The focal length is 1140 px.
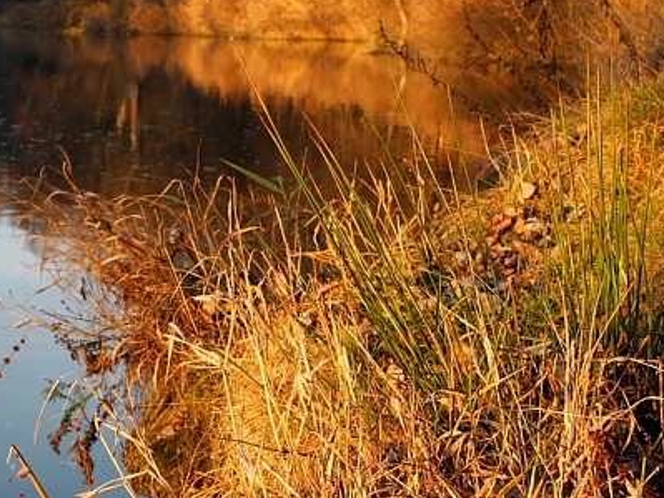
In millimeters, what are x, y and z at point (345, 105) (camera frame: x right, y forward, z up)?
(170, 15320, 1912)

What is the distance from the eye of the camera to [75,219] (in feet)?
17.4

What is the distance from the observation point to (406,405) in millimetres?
2726

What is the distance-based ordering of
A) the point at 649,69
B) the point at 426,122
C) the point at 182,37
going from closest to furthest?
the point at 649,69 → the point at 426,122 → the point at 182,37

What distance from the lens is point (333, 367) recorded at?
3.21 meters

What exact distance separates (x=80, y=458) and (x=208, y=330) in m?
0.72

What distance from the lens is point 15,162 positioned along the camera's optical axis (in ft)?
36.0

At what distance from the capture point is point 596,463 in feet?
8.31

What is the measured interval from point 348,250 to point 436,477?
901 mm

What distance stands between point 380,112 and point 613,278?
38.7ft

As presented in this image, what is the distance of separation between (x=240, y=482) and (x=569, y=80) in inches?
272

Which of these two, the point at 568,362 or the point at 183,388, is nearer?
the point at 568,362

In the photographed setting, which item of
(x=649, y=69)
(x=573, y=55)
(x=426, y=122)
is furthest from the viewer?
(x=426, y=122)

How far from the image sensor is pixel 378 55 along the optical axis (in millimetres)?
24244

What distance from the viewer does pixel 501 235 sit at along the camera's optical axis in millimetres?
5515

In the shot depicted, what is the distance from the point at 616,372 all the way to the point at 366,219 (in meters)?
0.83

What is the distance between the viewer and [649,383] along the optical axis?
307 centimetres

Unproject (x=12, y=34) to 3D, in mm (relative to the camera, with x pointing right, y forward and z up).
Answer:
(-12156, 42510, 8188)

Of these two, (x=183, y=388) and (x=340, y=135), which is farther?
(x=340, y=135)

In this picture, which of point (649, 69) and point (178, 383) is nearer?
point (178, 383)

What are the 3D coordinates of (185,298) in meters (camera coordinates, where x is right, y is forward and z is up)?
(-0.58, 4.46, -0.20)

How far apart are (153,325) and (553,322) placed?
2.14 m

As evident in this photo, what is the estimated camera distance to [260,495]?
2803mm
